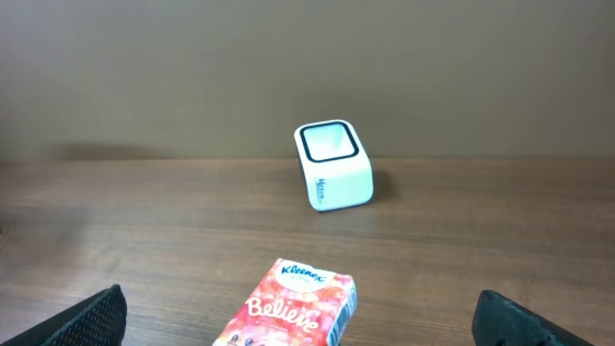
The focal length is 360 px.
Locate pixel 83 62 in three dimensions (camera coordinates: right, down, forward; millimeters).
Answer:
(-439, -216, 693)

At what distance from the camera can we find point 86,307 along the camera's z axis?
3.05 inches

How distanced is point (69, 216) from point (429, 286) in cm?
54.0

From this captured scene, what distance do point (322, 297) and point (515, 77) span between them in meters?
0.481

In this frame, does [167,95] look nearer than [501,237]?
No

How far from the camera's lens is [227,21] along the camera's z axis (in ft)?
1.924

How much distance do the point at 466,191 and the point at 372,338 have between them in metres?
0.277

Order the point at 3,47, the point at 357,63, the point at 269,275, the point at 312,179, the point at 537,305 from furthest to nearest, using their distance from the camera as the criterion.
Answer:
the point at 3,47, the point at 357,63, the point at 312,179, the point at 537,305, the point at 269,275

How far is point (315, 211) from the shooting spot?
492 mm

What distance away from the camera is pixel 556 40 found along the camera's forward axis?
490 millimetres

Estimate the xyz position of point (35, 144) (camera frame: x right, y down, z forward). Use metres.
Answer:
(-0.642, -0.068, 0.830)

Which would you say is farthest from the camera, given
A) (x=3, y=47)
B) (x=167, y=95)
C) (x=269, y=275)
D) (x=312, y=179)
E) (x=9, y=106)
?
(x=9, y=106)

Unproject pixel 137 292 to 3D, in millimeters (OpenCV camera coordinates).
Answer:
(-183, 128, 382)

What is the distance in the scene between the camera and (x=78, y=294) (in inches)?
15.32

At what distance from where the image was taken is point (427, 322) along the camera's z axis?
1.015 ft

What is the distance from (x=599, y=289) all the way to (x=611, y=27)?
352mm

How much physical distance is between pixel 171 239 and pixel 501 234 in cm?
40.1

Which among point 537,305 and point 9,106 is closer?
point 537,305

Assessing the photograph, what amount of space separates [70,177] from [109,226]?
0.287 meters

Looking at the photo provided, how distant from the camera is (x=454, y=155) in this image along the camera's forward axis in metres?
0.599

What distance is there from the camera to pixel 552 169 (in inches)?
20.67

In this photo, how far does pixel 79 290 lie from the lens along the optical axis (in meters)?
0.395

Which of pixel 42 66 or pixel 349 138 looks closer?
pixel 349 138
